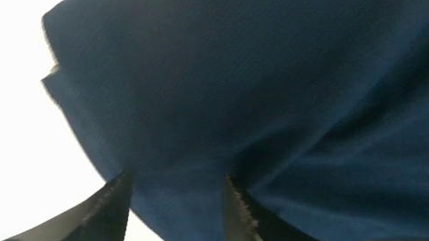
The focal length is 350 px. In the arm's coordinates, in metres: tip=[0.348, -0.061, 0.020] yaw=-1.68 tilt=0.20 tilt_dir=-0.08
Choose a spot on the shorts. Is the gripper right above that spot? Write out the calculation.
Shorts: at (304, 57)
Going straight down, the gripper lands at: (174, 174)
Offset right in the image ≈ 0.045 m
Offset up in the image ≈ 0.054 m
Image right, in the arm's axes = (cos(yaw), sin(yaw)) = (cos(-1.68), sin(-1.68)) = (-0.109, -0.994)
Image up, in the arm's axes = (-sin(yaw), cos(yaw)) = (0.994, -0.109)
Move = offset right × image right + offset up × image up = 0.045 × (-0.109, -0.994) + 0.054 × (0.994, -0.109) = (0.049, -0.051) m
Target = tip + move = (0.348, -0.061) + (0.049, -0.051) = (0.397, -0.112) m
Distance to move = √(0.049² + (-0.051)²) = 0.071 m
Lined up (within 0.02 m)? 0.071 ≥ 0.02, so no
